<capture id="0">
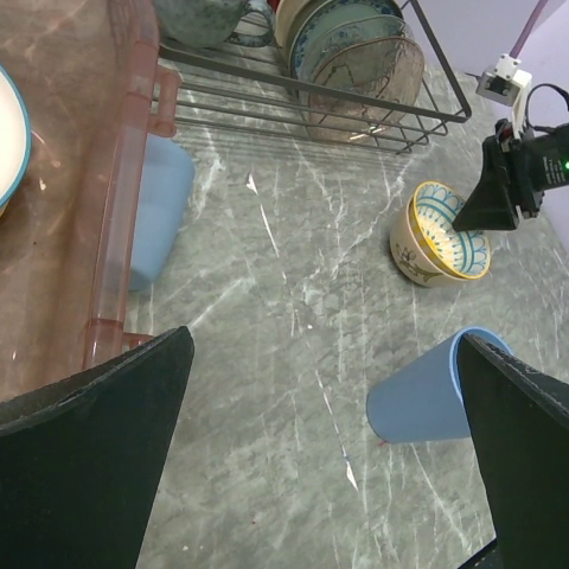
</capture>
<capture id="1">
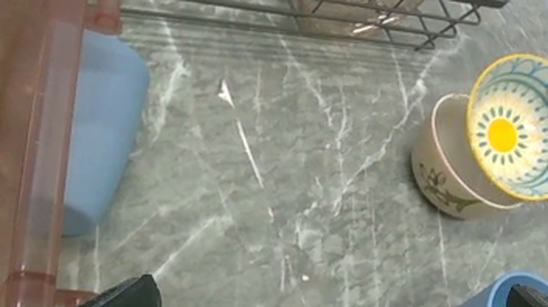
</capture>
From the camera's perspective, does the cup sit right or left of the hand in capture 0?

left

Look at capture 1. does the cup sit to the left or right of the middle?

right

